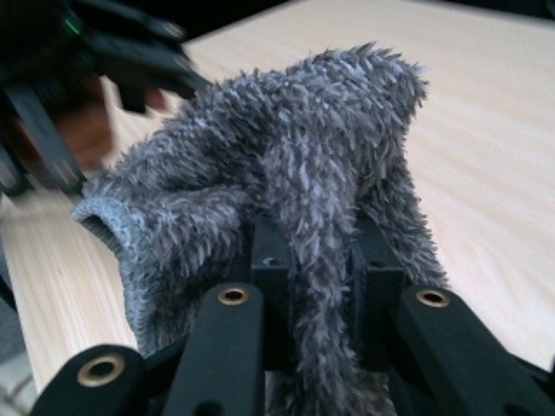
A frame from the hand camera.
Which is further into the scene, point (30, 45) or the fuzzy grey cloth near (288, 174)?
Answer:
Point (30, 45)
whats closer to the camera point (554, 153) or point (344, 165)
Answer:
Point (344, 165)
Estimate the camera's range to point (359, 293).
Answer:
7.6 cm
